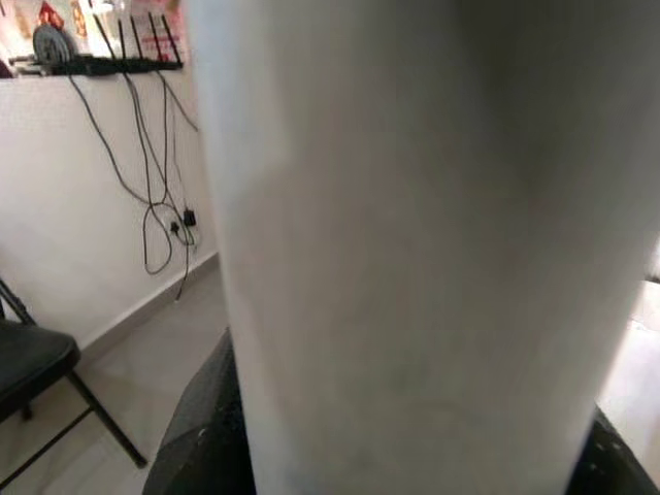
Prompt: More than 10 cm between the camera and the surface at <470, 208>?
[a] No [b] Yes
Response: a

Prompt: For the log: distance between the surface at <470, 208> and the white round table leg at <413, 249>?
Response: 0.9 cm

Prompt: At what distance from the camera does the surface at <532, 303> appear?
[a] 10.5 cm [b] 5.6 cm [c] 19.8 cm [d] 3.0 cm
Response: b

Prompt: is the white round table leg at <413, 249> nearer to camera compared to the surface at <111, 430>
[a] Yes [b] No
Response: a

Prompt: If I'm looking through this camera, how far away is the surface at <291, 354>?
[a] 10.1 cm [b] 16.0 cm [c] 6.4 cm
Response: c

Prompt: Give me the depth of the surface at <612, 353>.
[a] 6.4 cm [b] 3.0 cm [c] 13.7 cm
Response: a

